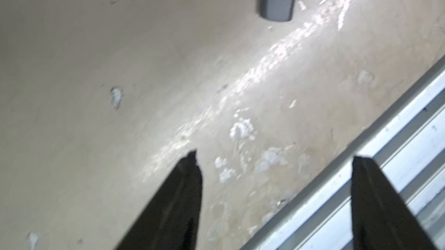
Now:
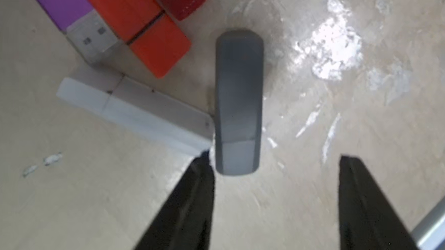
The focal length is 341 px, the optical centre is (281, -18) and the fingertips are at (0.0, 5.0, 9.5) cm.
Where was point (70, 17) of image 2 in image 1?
out of view
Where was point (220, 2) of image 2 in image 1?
out of view
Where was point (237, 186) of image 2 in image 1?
[272, 36]
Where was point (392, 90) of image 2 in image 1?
out of view
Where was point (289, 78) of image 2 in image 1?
out of view
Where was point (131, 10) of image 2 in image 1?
out of view
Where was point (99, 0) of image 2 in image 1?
out of view
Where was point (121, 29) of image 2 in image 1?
out of view
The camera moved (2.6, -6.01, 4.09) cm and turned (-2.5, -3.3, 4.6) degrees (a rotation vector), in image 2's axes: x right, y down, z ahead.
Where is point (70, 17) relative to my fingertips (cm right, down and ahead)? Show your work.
In image 1: out of view, so can't triangulate
Estimated depth ≈ 11.7 cm
Right of the camera = (x − centre x) × depth ÷ focal length = (70 − 281) × 11.7 ÷ 341 = -7.2 cm
Down from the camera = (y − centre y) × depth ÷ focal length = (17 − (-18)) × 11.7 ÷ 341 = 1.2 cm
From the fingertips = (right, down, depth) − fingertips = (-7.2, 1.2, 11.7) − (0.0, 5.0, 9.5) = (-7.2, -3.8, 2.2) cm
Between the fingers? no
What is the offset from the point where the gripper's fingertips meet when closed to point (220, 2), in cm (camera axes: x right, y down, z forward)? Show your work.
In image 1: out of view, so can't triangulate
Estimated depth ≈ 13.1 cm
Right of the camera = (x − centre x) × depth ÷ focal length = (220 − 281) × 13.1 ÷ 341 = -2.3 cm
Down from the camera = (y − centre y) × depth ÷ focal length = (2 − (-18)) × 13.1 ÷ 341 = 0.8 cm
From the fingertips = (right, down, depth) − fingertips = (-2.3, 0.8, 13.1) − (0.0, 5.0, 9.5) = (-2.3, -4.2, 3.6) cm
Between the fingers? no
